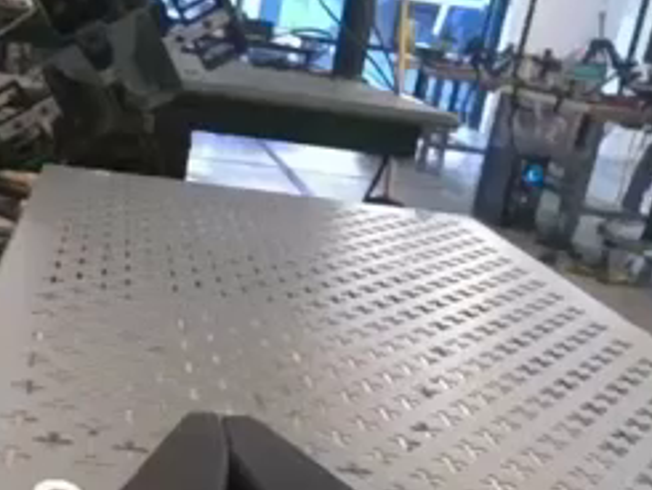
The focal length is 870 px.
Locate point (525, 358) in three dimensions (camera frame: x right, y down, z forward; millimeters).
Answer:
(60, 36, 284)

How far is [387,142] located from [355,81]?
39.3 cm

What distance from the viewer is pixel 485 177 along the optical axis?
563.0 centimetres

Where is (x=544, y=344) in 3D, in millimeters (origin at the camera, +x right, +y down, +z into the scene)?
(69, 33, 300)

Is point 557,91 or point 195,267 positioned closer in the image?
point 195,267

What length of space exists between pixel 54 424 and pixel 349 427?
0.231 ft

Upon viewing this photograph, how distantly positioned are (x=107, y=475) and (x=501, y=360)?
14.9cm

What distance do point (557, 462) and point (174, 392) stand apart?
0.09 metres

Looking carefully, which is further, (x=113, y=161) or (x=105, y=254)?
(x=113, y=161)

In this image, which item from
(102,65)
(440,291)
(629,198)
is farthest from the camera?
(629,198)

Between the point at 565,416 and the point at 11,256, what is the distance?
172 mm

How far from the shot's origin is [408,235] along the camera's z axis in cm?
42.1

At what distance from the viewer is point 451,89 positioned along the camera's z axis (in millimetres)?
5664

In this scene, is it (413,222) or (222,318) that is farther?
(413,222)

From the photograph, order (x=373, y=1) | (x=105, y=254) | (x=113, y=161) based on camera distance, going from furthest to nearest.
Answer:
(x=373, y=1) → (x=113, y=161) → (x=105, y=254)

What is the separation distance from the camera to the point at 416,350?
0.883ft

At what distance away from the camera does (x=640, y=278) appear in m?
4.67

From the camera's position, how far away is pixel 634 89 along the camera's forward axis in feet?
15.85

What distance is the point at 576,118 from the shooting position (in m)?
5.22

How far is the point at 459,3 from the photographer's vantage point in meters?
5.60

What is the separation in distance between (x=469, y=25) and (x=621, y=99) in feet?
3.68

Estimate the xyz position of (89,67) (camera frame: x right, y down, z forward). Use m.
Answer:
(-0.155, -0.116, 0.552)

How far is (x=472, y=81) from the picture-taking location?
5.58 meters
